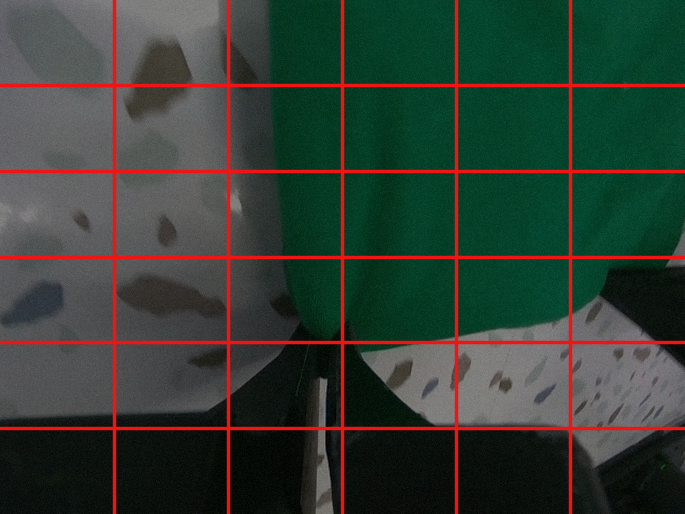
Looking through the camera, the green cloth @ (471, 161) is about 15.2 cm away.
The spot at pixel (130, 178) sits 10.4 cm from the camera.
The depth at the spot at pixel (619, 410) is 34.3 cm.
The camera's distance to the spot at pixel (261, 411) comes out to 7.3 cm.
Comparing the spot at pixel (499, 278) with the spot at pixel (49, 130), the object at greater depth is the spot at pixel (499, 278).
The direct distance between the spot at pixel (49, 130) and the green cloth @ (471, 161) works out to 12.7 cm.
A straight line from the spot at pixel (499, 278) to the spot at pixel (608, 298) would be 8.4 cm long.
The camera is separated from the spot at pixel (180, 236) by 11.6 cm.
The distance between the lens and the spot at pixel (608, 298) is 22.4 cm.
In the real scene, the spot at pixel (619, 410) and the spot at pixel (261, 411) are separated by 37.4 cm, point to point.
